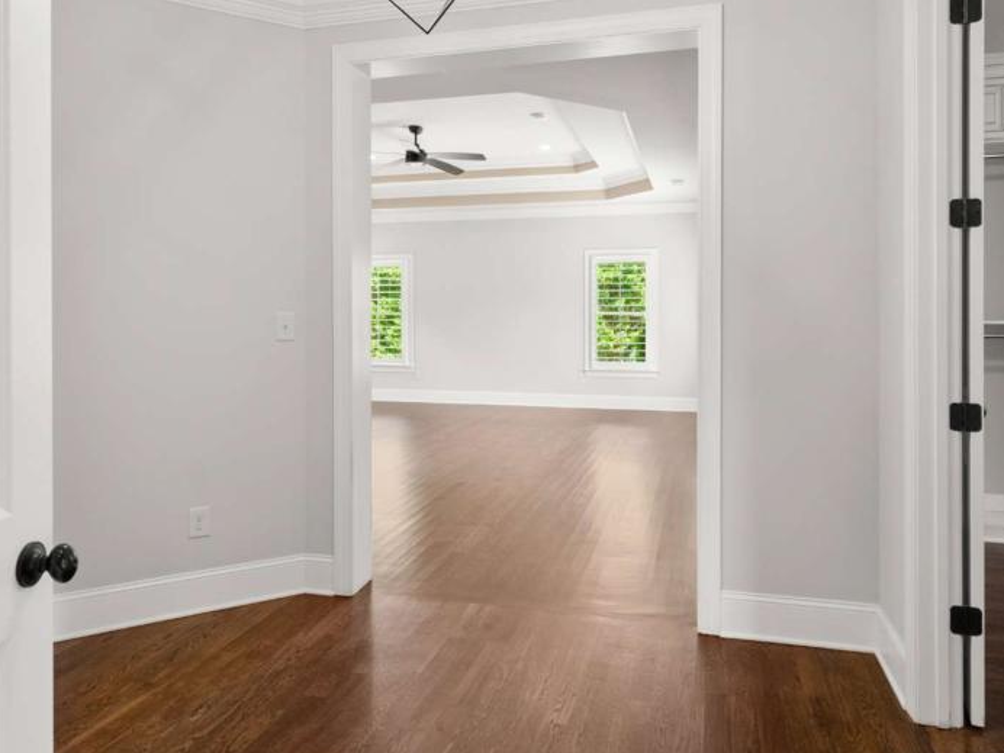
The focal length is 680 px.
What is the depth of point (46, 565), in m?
0.949
